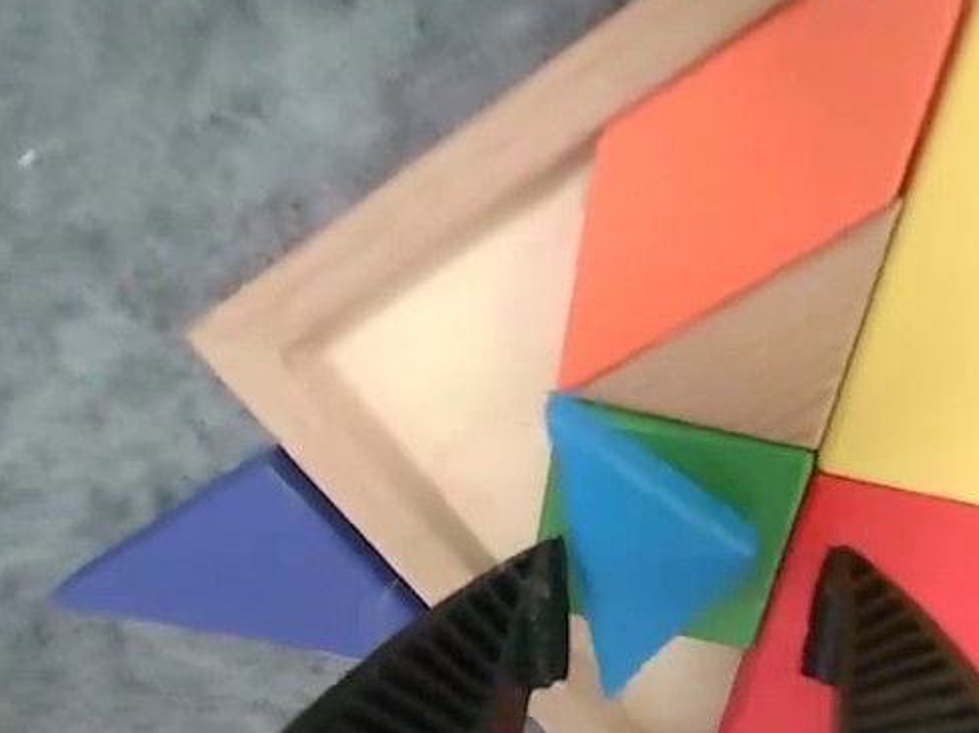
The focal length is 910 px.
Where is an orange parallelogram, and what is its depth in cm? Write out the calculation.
Position in the image: (758, 168)
Edge pixels: (700, 65), (823, 244)
Size in the image = √((823 - 700)² + (244 - 65)²) = 217 px
Physical size ≈ 2.6 cm
Distance = focal length × physical size / size in the image = 910 × 2.6 / 217 = 10.9 cm
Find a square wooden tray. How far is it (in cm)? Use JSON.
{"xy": [415, 194], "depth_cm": 11.7}
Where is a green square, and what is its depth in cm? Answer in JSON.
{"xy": [758, 490], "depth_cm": 12.7}
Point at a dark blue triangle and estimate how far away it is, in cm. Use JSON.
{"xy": [246, 558], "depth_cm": 14.6}
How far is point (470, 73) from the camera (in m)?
0.113
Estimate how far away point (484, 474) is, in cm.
14.1
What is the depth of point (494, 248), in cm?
12.3
